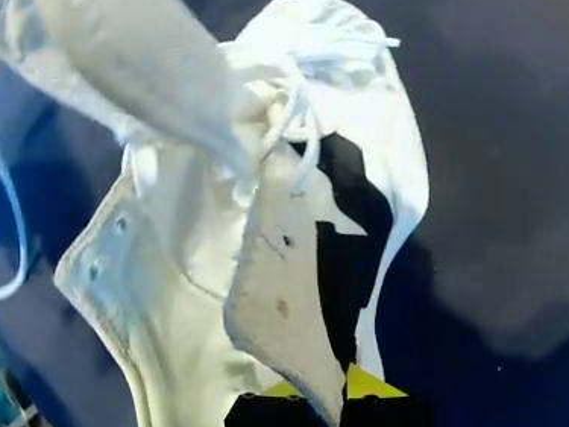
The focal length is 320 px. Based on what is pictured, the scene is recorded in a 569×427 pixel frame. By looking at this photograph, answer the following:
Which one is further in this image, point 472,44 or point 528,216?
point 472,44

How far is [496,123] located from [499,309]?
14.7cm

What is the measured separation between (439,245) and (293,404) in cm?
17.1

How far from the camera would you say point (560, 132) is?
0.192 meters

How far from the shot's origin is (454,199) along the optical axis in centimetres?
20.9

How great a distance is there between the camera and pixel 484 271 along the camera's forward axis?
0.197 m

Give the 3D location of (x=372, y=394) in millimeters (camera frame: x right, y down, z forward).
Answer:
(25, 54, 83)

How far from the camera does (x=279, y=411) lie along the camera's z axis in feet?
0.252

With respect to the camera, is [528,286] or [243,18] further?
[243,18]

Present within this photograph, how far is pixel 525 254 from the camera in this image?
19.0 cm

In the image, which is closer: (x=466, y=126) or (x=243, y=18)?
(x=466, y=126)

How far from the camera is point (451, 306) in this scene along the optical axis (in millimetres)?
200

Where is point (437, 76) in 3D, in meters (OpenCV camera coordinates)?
(0.119, -0.115, 0.221)

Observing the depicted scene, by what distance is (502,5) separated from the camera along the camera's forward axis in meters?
0.215

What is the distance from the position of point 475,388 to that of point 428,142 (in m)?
0.196

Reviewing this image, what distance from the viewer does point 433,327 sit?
0.659ft

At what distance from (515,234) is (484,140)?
7.7 centimetres
